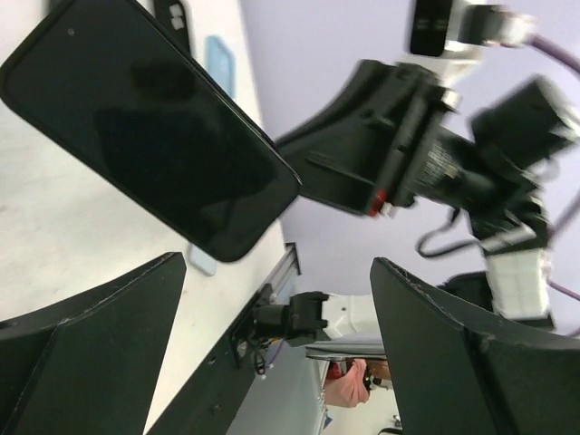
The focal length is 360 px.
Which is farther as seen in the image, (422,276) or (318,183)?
(422,276)

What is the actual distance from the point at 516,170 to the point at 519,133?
0.028 metres

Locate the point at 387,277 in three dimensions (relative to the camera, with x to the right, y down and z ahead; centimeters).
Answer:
(3.5, 2.0, 12.6)

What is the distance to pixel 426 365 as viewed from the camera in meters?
0.090

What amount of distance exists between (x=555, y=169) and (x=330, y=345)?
25.11 inches

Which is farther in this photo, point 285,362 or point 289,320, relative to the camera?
point 285,362

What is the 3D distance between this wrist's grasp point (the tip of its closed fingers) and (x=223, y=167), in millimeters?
74

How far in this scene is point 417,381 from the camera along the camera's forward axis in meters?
0.096

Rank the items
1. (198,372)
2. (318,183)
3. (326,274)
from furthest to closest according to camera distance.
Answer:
(326,274), (198,372), (318,183)

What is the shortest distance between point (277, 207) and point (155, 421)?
1.098 ft

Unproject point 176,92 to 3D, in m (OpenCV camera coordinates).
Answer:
(-0.056, -0.065, 0.178)

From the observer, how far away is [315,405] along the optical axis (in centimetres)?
101.0

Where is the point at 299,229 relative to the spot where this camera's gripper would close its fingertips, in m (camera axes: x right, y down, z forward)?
(0.034, 0.004, 0.776)

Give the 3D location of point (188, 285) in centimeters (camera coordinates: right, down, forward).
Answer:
(-13.7, 8.8, 48.6)

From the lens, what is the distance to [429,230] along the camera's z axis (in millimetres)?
837

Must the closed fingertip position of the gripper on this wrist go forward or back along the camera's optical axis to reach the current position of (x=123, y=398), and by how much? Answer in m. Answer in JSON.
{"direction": "back", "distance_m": 0.051}

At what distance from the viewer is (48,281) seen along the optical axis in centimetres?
29.8

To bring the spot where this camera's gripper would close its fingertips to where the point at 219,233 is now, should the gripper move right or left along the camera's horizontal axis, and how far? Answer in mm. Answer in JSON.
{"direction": "left", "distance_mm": 35}

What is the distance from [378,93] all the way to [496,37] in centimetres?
8.4

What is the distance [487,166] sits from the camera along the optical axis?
27.5 cm

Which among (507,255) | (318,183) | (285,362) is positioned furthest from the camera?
(285,362)

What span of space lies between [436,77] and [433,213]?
65.6 centimetres

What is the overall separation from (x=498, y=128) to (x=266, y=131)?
652 mm

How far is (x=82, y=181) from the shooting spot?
0.340 meters

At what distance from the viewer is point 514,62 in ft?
2.304

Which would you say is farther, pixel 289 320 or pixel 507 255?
pixel 289 320

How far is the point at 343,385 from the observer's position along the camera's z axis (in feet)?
4.775
